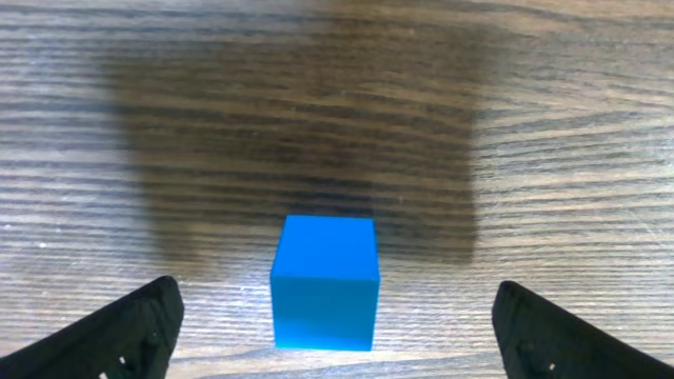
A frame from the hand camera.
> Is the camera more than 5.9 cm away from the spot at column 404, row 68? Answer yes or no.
Yes.
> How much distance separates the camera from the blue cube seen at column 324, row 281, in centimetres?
7.9 cm.
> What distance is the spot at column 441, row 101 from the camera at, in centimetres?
8.5 cm.
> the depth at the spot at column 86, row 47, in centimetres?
8.1 cm.
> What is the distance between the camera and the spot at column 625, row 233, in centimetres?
10.3 cm.
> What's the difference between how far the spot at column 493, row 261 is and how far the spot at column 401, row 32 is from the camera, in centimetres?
3.0 cm.
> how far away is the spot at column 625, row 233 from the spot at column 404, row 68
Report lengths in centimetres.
8.5 cm.
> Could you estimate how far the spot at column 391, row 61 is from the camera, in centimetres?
8.1 cm.
